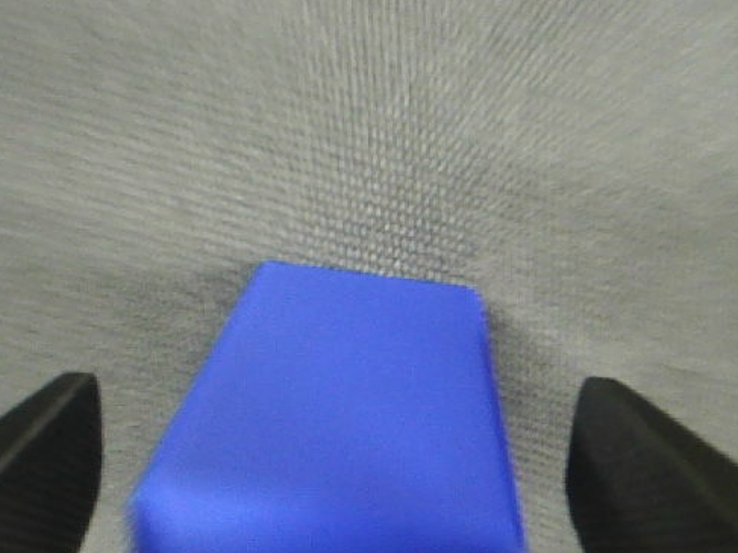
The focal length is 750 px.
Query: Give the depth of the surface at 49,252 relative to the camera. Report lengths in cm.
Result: 14.9
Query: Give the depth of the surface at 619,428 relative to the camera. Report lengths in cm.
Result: 10.2
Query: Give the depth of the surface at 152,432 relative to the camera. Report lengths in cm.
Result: 16.3
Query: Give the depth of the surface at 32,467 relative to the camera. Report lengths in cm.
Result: 9.1
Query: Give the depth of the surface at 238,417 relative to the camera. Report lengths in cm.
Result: 9.4
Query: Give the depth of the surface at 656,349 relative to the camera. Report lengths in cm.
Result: 14.4
